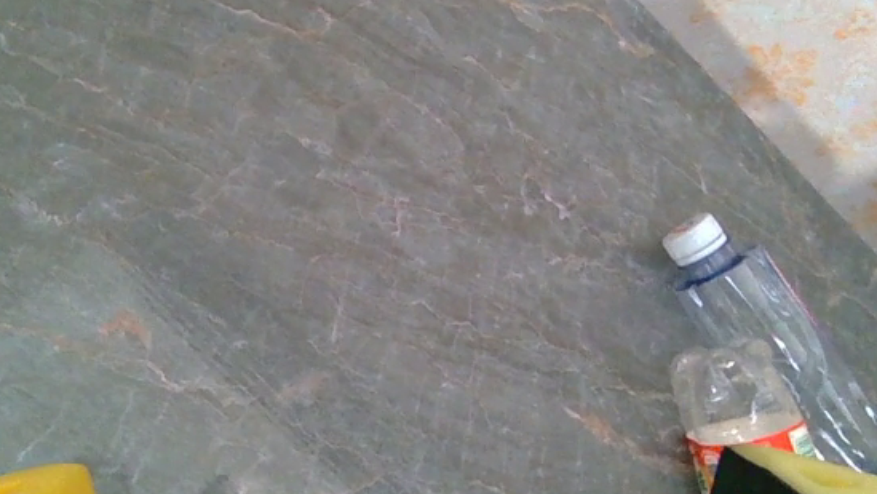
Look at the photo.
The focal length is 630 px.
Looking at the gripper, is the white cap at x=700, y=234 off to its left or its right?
Looks like right.
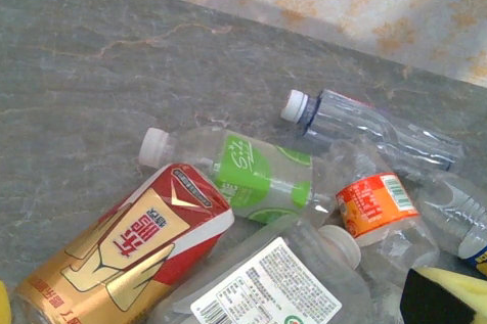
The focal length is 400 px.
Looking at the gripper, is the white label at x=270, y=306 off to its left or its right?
Looks like right.
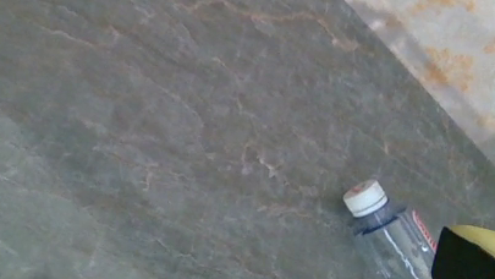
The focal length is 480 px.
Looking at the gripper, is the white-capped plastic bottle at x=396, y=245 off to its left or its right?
Looks like right.
